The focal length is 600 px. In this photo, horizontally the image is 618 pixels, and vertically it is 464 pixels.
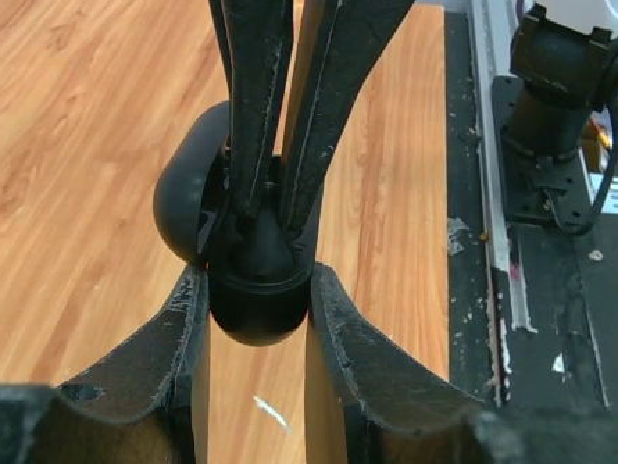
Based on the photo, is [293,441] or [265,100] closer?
[265,100]

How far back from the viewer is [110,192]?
50.0 centimetres

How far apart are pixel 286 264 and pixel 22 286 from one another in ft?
1.22

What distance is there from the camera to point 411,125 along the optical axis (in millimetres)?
581

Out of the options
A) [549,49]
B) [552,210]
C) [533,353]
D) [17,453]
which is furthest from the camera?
[552,210]

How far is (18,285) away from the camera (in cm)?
43.4

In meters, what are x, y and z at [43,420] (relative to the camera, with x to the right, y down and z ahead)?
(-0.017, 0.012, 0.037)

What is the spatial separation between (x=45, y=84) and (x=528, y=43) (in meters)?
0.46

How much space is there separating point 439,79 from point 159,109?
0.29 m

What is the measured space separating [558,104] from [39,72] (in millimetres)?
504

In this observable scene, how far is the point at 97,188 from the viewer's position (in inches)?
19.79

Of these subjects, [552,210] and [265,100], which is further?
[552,210]

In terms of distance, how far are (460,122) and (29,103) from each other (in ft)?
1.40

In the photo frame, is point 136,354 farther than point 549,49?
No

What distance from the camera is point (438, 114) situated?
59.5cm

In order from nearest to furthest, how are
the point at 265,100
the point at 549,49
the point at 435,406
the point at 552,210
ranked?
the point at 435,406
the point at 265,100
the point at 549,49
the point at 552,210

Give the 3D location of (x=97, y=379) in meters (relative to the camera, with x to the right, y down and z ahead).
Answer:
(-0.028, 0.019, 0.078)

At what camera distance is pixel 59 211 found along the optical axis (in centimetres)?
48.3

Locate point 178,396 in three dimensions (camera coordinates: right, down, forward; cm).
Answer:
(-1.7, 2.1, 7.6)

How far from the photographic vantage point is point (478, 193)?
0.54 metres

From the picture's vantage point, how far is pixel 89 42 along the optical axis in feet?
2.12

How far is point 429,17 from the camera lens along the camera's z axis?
71.5 centimetres

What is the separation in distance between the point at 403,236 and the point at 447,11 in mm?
404
